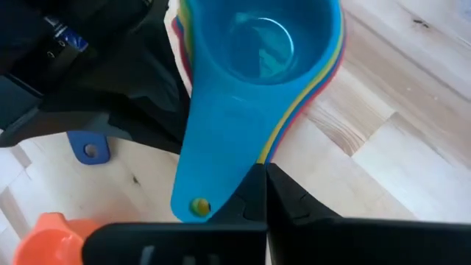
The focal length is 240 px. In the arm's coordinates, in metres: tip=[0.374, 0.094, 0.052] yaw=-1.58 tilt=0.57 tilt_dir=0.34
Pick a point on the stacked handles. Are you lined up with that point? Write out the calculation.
Stacked handles: at (254, 159)
Going straight down, the gripper lands at: (272, 174)
Offset right in the image ≈ -0.003 m
Offset up in the image ≈ 0.007 m
Image right, in the arm's axes = (cos(yaw), sin(yaw)) = (cos(-1.58), sin(-1.58)) = (-0.009, -1.000)
Image up, in the arm's axes = (-sin(yaw), cos(yaw)) = (1.000, -0.009)
Move = offset right × image right + offset up × image up = -0.003 × (-0.009, -1.000) + 0.007 × (1.000, -0.009) = (0.007, 0.003) m
Target = tip + move = (0.374, 0.094) + (0.007, 0.003) = (0.381, 0.097) m
Distance to move = √(0.007² + 0.003²) = 0.008 m
Lined up (within 0.02 m)? 0.008 < 0.02, so yes
